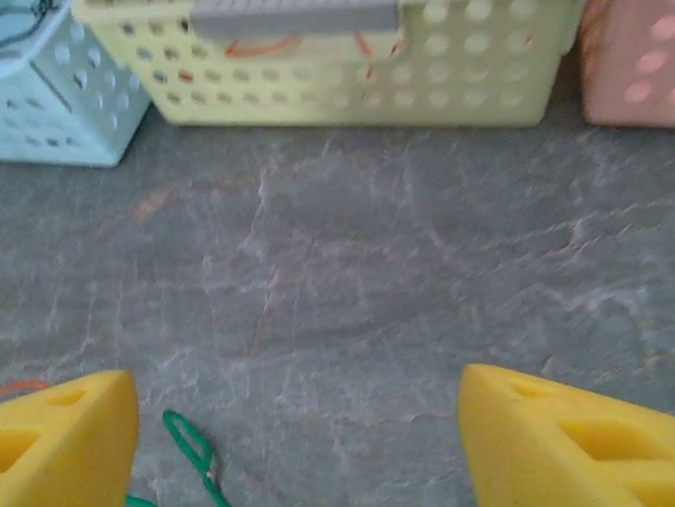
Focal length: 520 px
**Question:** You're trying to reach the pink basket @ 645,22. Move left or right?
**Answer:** Right

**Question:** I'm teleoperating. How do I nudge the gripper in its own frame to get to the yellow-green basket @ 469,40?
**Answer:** 6.5 centimetres to the right, 4.2 centimetres up, 12.6 centimetres forward

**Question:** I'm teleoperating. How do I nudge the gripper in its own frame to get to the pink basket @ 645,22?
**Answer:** 11.7 centimetres to the right, 5.1 centimetres up, 10.8 centimetres forward

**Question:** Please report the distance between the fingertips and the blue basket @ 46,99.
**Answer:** 19.7 centimetres

